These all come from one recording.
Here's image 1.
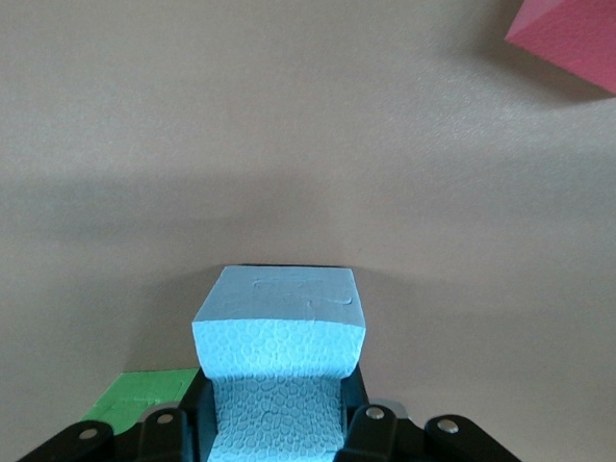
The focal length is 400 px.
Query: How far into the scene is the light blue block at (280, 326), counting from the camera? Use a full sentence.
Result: The camera sees the light blue block at (280, 326) at a depth of 13.5 centimeters.
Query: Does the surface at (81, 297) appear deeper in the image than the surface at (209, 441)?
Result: Yep
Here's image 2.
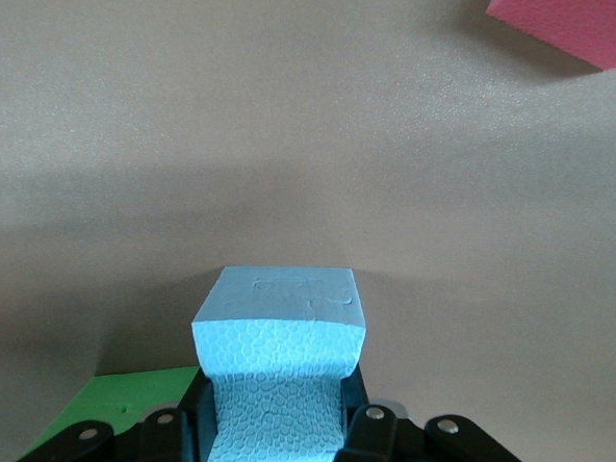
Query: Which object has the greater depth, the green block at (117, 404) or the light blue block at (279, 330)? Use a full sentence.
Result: In this photo, of the green block at (117, 404) and the light blue block at (279, 330), the more distant one is the green block.
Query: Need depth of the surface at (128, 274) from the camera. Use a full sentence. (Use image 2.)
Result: The distance between the lens and the surface at (128, 274) is 19.1 centimeters.
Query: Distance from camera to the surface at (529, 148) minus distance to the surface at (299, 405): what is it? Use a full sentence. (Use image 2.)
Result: The difference in camera distance, the surface at (529, 148) minus the surface at (299, 405), is 4.5 centimeters.
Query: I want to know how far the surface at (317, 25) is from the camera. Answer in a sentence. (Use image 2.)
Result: The distance between the camera and the surface at (317, 25) comes out to 17.0 centimeters.
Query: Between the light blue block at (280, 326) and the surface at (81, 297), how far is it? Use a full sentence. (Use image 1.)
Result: Measured point to point, the surface at (81, 297) and the light blue block at (280, 326) are 12.9 centimeters apart.
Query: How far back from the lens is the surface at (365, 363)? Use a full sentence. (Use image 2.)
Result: The range from the camera to the surface at (365, 363) is 20.2 centimeters.
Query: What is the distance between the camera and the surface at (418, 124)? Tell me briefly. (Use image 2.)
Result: The surface at (418, 124) is at a depth of 17.8 centimeters.
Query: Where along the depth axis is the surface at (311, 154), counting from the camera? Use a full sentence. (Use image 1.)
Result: The camera sees the surface at (311, 154) at a depth of 18.8 centimeters.
